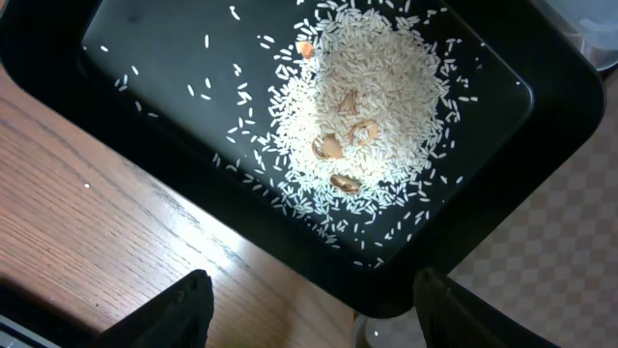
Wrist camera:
<question>Relative to my fingertips, how far to the side is the black tray at (535, 117)? Give it in cm. Use signs: + is left.</question>
<answer>-14.4</answer>
<question>Homework: given the wrist camera view, must the robot's hand move up or down to point directly at the black tray at (535, 117)?</question>
<answer>up</answer>
<question>By how much should the gripper move forward to bring its tips level with the black tray at (535, 117)? Give it in cm.</question>
<answer>12.5</answer>
